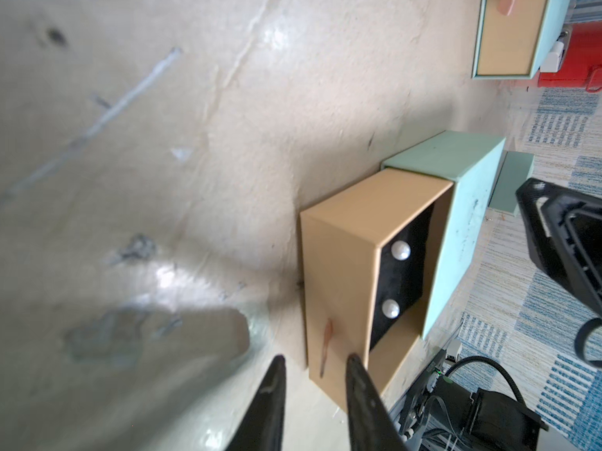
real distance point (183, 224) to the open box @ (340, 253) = 0.044m.
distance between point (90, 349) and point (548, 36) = 0.265m.
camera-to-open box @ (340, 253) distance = 0.081m.
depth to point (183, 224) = 0.064m.
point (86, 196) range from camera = 0.050m.
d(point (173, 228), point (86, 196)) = 0.017m.
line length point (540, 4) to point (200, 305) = 0.216m.
